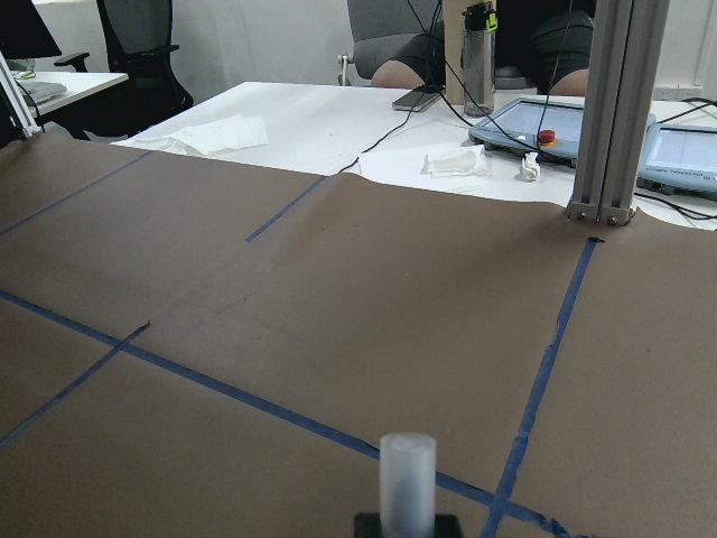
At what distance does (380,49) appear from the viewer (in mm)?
2419

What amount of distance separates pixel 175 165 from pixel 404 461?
2.938 ft

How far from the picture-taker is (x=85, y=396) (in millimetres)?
492

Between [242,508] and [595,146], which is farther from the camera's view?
[595,146]

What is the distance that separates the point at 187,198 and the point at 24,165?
47.4 centimetres

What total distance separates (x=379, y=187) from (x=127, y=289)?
365 millimetres

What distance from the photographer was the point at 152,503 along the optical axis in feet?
1.282

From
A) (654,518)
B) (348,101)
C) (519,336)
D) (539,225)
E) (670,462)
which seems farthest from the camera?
(348,101)

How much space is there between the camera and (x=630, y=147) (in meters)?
0.536

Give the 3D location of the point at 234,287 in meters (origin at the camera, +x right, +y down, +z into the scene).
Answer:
(-0.146, 0.024, 0.605)

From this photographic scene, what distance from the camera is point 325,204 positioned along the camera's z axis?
2.418ft

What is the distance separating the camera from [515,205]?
663mm

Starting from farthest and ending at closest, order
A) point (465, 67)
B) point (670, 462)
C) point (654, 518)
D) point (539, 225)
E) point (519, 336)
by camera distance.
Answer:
point (465, 67)
point (539, 225)
point (519, 336)
point (670, 462)
point (654, 518)

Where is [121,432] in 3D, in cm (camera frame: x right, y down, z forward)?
(-20.8, 14.4, 45.1)

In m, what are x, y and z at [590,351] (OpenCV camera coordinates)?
(0.203, 0.074, 0.455)

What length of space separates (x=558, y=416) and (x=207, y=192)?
2.042 ft

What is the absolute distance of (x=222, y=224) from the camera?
72.8cm

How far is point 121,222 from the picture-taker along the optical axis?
0.776 m

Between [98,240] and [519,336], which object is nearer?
[519,336]

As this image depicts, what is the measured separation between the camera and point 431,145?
1.098 metres

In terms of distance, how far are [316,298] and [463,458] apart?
24.4cm

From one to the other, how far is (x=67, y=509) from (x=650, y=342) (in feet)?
1.634

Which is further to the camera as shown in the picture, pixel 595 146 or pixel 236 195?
pixel 236 195
